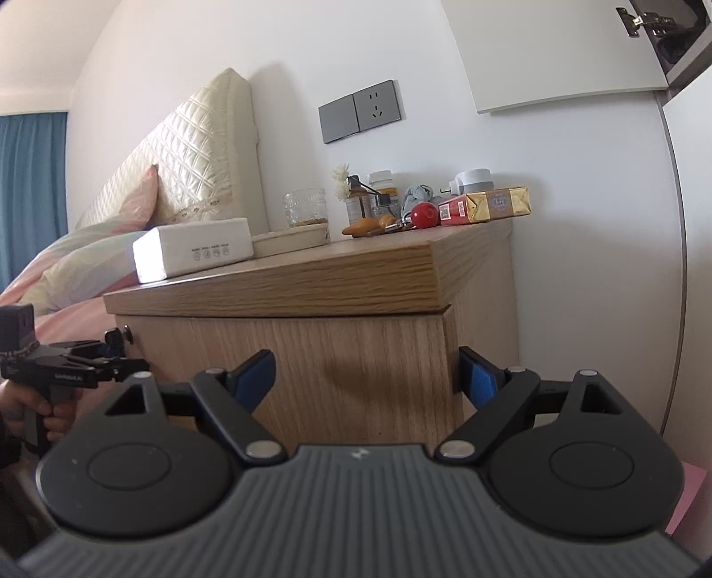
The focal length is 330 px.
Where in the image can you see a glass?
(305, 208)

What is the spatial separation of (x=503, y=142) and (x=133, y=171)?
109.0 centimetres

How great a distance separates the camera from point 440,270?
116 mm

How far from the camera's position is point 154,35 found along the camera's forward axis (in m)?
0.900

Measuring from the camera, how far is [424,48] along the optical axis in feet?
1.627

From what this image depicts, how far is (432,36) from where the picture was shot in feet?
1.580

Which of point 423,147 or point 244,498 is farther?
point 423,147

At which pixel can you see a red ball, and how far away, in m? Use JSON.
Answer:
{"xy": [423, 216], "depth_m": 0.353}

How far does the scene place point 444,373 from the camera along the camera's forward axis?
12.6 cm

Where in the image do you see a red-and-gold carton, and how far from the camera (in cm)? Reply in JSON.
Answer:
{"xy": [484, 205], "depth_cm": 22.1}

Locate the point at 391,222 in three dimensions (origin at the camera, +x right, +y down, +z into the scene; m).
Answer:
(0.046, -0.081, 0.484)

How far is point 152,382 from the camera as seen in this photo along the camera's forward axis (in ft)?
0.247

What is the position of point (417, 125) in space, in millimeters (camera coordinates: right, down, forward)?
(101, -271, 542)

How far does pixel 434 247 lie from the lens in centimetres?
11.3

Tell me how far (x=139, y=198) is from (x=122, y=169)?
439 millimetres

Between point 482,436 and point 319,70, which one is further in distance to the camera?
point 319,70

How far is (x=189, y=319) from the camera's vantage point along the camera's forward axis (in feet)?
0.695

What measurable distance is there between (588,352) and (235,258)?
58.0 centimetres

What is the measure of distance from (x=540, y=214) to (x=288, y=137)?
0.541 meters

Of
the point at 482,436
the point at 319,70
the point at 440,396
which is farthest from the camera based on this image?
the point at 319,70
